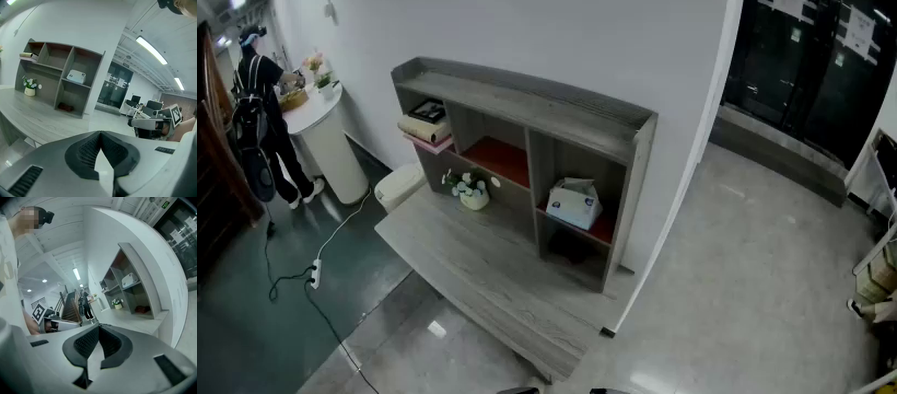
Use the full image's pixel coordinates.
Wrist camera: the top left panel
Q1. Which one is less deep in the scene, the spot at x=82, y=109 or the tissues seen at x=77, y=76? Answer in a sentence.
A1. Depth-wise, of the spot at x=82, y=109 and the tissues seen at x=77, y=76, the nearer is the tissues seen at x=77, y=76.

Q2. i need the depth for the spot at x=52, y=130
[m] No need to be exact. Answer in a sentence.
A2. Looking through the camera, the spot at x=52, y=130 is about 0.28 metres away.

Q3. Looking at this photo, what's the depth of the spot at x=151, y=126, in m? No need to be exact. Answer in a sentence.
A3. From where the picture was taken, the spot at x=151, y=126 is about 0.14 metres away.

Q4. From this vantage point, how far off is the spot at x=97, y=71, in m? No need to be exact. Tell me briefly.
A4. The spot at x=97, y=71 is at a depth of 0.46 metres.

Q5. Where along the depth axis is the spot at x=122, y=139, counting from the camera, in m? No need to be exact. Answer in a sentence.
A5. Seen from the camera, the spot at x=122, y=139 lies at a depth of 0.06 metres.

